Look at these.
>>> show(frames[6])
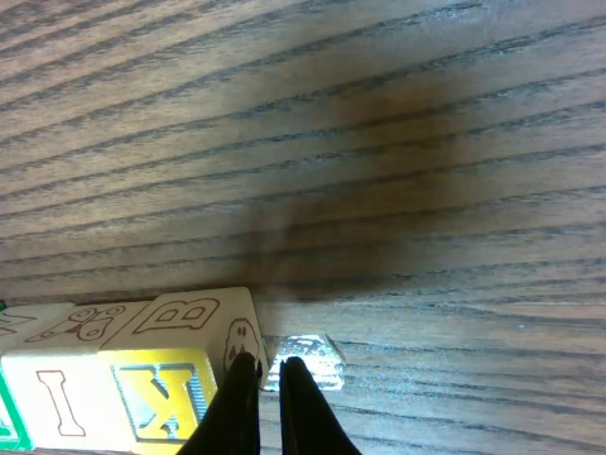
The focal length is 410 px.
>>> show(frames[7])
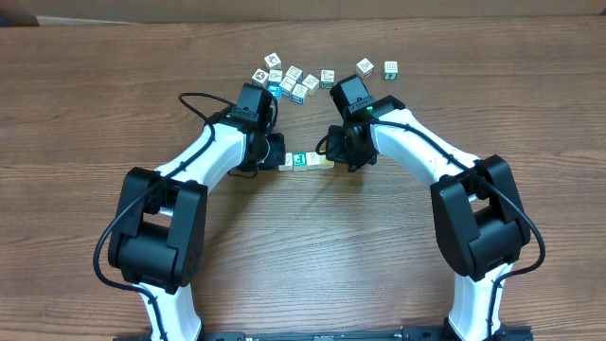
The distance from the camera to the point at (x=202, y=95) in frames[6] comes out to 10.1 centimetres.
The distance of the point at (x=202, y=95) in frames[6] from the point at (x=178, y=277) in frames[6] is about 5.2 centimetres.
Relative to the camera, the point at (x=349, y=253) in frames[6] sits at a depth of 10.6 centimetres.
